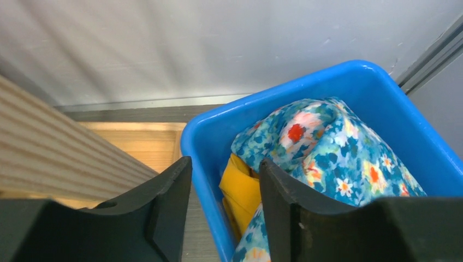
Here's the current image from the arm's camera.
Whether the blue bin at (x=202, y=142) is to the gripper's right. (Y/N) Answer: N.
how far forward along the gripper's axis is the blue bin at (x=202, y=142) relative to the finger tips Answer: Approximately 0.121 metres.
